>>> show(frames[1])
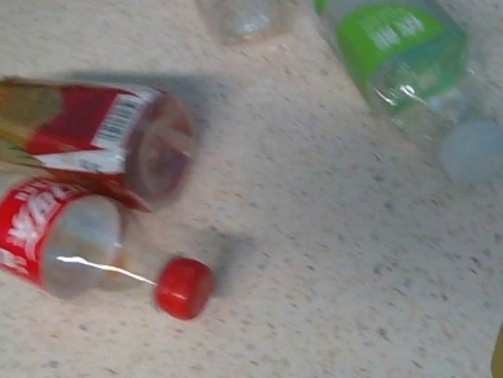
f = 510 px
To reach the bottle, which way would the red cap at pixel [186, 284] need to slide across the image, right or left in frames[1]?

right

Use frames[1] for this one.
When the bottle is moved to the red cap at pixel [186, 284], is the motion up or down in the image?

down

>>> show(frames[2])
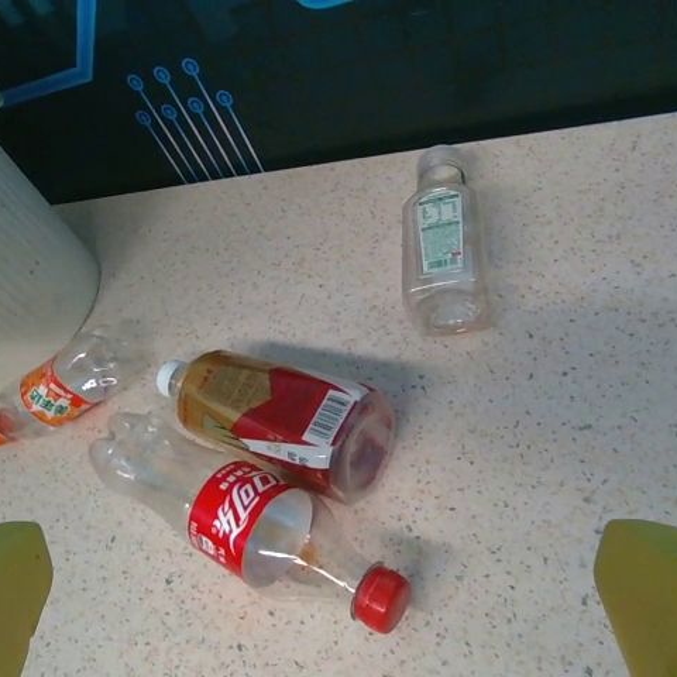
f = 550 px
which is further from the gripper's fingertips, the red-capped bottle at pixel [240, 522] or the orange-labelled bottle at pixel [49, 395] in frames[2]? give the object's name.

the orange-labelled bottle

